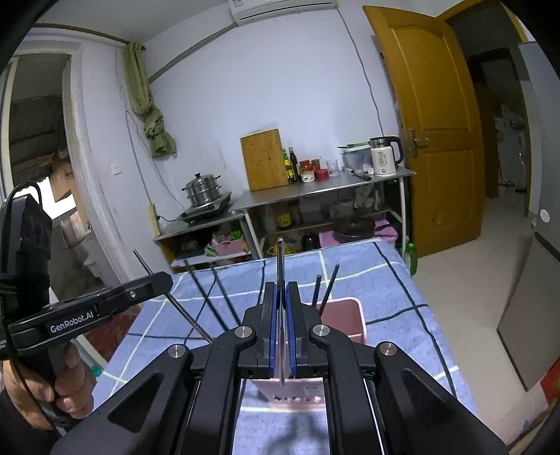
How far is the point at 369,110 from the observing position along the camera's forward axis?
1349 mm

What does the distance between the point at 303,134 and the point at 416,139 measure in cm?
81.9

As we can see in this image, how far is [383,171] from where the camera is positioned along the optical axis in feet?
3.708

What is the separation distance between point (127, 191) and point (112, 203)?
0.163m

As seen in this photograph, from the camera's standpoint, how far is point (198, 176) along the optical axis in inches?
55.53

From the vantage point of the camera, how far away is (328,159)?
1.544 metres

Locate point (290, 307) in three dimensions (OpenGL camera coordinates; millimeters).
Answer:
(6, -33, -95)

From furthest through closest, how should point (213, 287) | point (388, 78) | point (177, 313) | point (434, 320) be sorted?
point (388, 78) → point (213, 287) → point (177, 313) → point (434, 320)

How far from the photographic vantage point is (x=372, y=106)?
4.368ft

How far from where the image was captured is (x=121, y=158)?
3.740 feet

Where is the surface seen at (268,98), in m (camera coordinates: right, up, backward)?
(-0.075, 1.037, -1.397)

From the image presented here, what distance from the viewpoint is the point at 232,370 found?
59 millimetres

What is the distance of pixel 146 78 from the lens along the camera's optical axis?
44.95 inches

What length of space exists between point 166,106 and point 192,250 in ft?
4.141

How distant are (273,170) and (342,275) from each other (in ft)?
3.982

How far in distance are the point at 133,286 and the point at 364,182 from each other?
1229 millimetres

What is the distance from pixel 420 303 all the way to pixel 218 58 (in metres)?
1.957

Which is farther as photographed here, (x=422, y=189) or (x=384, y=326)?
(x=422, y=189)

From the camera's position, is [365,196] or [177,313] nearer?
[177,313]

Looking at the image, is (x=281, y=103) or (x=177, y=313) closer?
(x=177, y=313)

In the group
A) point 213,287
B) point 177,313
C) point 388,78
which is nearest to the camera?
point 177,313

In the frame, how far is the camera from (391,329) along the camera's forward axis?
31.9cm

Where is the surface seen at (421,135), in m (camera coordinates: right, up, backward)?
(0.933, 0.652, -1.067)
